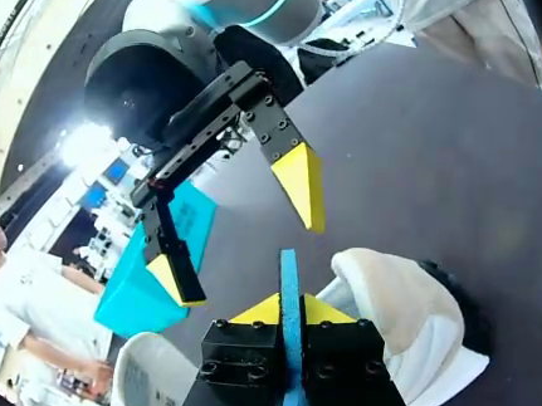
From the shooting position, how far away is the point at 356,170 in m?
0.351

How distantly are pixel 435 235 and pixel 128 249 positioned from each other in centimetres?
82.2

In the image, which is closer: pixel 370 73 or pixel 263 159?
pixel 370 73

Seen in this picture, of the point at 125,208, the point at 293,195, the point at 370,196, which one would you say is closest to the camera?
the point at 293,195

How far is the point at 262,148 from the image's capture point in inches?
5.24

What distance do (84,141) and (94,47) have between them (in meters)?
2.329

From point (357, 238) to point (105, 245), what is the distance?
612.0cm

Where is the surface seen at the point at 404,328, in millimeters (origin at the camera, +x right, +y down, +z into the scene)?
(51, 50, 87)

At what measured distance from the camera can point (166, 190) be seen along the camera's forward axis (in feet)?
0.624

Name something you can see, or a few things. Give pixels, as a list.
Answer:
- blue-edged insole [289, 279]

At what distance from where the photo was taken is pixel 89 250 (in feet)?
15.821

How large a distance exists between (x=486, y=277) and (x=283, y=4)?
0.325m

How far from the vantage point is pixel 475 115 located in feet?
0.748

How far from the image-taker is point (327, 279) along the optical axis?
0.272 m

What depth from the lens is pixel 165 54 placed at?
0.130 meters

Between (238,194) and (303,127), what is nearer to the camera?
(303,127)

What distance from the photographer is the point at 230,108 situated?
161 mm

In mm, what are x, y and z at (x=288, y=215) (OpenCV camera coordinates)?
(27, 20, 417)
